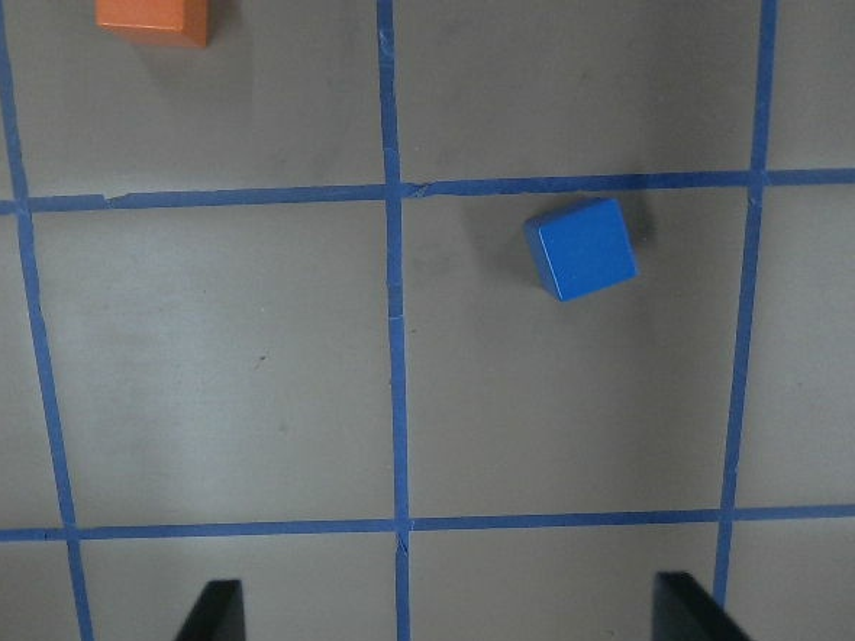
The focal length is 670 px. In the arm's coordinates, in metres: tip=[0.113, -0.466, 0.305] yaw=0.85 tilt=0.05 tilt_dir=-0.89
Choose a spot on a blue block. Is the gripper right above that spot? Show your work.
Blue block: at (580, 242)
Spot straight below the gripper: (416, 358)
Error right in the picture: about 0.096 m
Error up in the picture: about 0.077 m
Picture right, in the arm's axes = (cos(yaw), sin(yaw)) = (cos(0.85), sin(0.85)) = (0.660, 0.751)
Picture up, in the arm's axes = (-sin(yaw), cos(yaw)) = (-0.751, 0.660)
Move = error right * picture right + error up * picture up = 0.096 * (0.660, 0.751) + 0.077 * (-0.751, 0.660) = (0.006, 0.123) m
New position = tip + move = (0.113, -0.466) + (0.006, 0.123) = (0.119, -0.343) m
Distance to move = sqrt(0.006^2 + 0.123^2) = 0.123 m
Lined up (within 0.02 m)? 0.123 >= 0.02, so no
